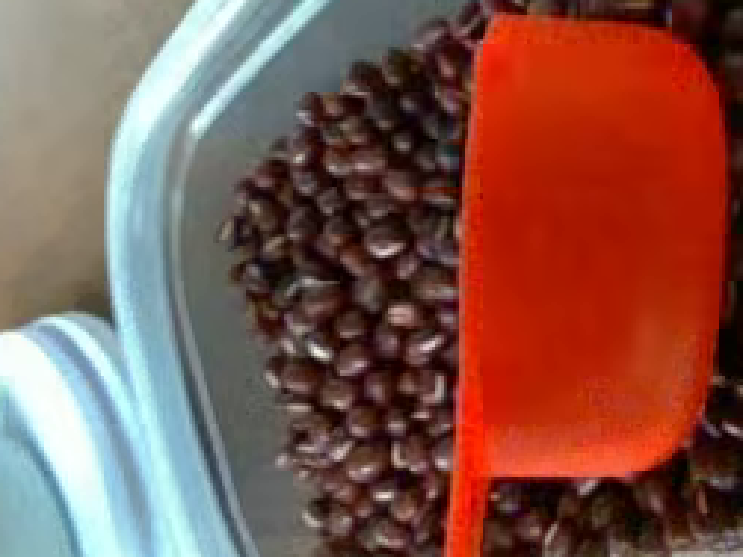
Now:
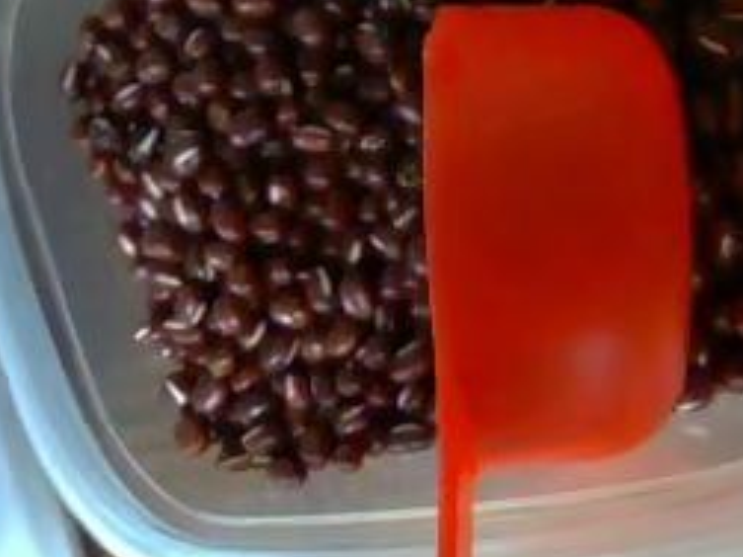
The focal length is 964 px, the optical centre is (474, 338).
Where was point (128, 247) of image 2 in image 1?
[273, 381]
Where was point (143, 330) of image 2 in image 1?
[283, 456]
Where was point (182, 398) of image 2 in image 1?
[316, 524]
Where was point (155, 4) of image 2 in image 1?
[297, 165]
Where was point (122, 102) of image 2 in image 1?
[271, 252]
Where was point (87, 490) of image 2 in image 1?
out of view
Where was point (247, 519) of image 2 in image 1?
out of view
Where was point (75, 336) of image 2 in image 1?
[223, 460]
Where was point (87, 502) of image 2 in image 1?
out of view
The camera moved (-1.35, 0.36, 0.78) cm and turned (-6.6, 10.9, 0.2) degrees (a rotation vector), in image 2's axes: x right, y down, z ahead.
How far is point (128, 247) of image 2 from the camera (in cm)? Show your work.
Match in image 1: (273, 381)
Lens distortion: small
Corrected for the turn = (273, 381) rotated by (6.6, -10.9, -0.2) degrees = (70, 270)
Parallax in x = 70 - 128 = -58 px
Pixels from centre = 70 - 474 = -404 px
Depth = (focal length × move right - pixels from centre × move ahead) / parallax = (964 × (-1.35) - (-404) × 0.78) / (-58) = (-1301.4 - (-315.12)) / (-58) = -986.28 / (-58) = 17.0 cm
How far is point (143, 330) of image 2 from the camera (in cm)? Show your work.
Match in image 1: (283, 456)
Lens distortion: small
Corrected for the turn = (283, 456) rotated by (6.6, -10.9, -0.2) degrees = (85, 349)
Parallax in x = 85 - 143 = -58 px
Pixels from centre = 85 - 474 = -389 px
Depth = (focal length × move right - pixels from centre × move ahead) / parallax = (964 × (-1.35) - (-389) × 0.78) / (-58) = (-1301.4 - (-303.42)) / (-58) = -997.98 / (-58) = 17.2 cm
